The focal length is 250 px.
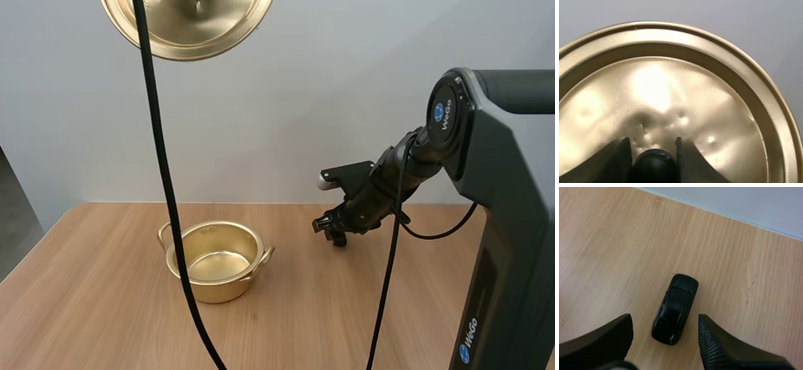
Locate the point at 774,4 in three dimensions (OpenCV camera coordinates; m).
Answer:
(0.178, -0.166, 0.474)

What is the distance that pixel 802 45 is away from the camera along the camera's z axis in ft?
1.722

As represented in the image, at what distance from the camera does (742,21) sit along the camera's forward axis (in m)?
0.461

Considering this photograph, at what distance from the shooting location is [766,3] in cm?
46.7

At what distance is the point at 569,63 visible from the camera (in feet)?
0.502

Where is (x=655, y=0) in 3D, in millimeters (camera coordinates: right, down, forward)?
(-40, -145, 397)

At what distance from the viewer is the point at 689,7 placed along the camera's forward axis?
0.420 metres

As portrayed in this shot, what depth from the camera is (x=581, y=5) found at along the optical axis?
36.2 centimetres

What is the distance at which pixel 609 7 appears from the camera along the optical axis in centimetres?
37.6

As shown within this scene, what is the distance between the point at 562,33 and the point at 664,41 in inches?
10.33

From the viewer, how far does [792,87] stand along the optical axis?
1.806 ft

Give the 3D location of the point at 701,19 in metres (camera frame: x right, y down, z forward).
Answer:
(0.036, -0.124, 0.432)

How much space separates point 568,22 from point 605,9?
57mm

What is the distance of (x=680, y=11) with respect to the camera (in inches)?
16.36
